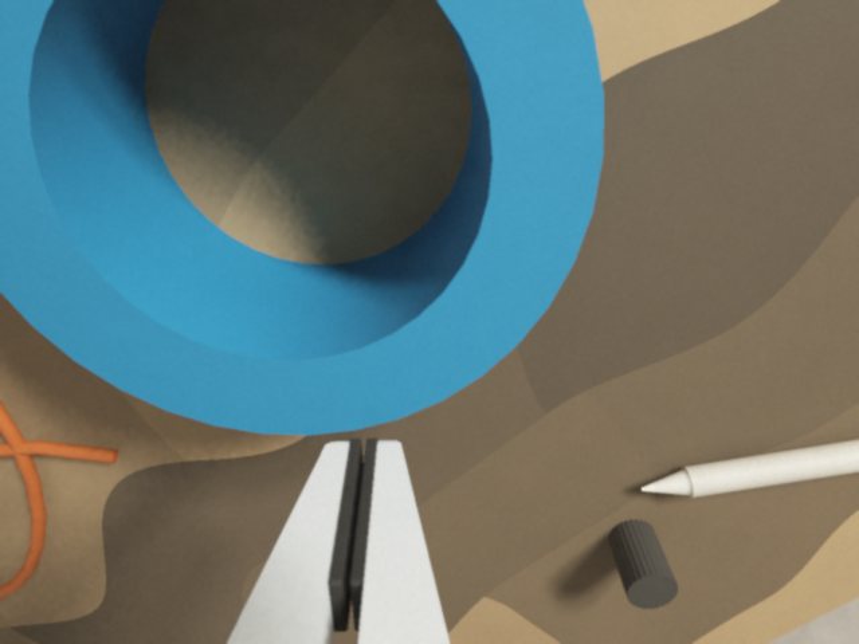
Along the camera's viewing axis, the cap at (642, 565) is nineteen centimetres out.
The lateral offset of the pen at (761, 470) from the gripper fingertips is eleven centimetres right.
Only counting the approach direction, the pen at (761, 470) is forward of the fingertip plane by seven centimetres.
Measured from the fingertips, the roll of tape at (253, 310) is five centimetres away.
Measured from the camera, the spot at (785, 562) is twenty-two centimetres away.
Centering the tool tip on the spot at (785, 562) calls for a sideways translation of fourteen centimetres right.
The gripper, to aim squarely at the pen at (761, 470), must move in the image down.
